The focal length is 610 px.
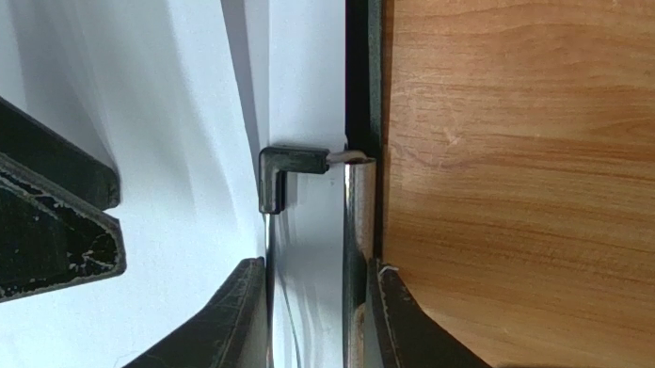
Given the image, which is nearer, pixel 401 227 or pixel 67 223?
pixel 67 223

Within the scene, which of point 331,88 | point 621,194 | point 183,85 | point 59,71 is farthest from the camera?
point 59,71

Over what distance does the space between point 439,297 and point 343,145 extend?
44mm

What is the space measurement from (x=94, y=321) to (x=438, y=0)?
0.16m

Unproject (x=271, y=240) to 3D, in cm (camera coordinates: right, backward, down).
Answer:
(-1.4, -15.4, 1.4)

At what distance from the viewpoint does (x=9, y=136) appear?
17.6cm

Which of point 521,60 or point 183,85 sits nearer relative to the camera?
point 521,60

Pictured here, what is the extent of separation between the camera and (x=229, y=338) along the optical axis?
96 mm

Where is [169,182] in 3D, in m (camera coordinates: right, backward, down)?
(-0.047, -0.181, 0.000)

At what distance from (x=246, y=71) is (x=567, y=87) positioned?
7.6 cm

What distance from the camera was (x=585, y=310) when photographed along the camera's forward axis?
0.433 ft

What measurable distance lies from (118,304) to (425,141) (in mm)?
125

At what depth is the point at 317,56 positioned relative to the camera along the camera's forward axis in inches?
5.68

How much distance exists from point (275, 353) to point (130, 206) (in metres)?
0.07

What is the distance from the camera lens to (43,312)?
22.9 cm

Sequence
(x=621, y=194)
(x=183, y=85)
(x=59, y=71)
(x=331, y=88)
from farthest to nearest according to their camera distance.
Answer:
(x=59, y=71) > (x=183, y=85) > (x=331, y=88) > (x=621, y=194)

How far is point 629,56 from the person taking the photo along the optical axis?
0.387 feet

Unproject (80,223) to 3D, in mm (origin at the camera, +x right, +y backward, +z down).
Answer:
(-54, -130, 9)

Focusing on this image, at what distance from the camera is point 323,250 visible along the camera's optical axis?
0.15 meters

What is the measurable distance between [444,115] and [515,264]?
37 mm

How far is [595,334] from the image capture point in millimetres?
132

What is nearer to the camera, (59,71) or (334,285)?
(334,285)

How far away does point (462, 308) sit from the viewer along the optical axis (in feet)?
0.48
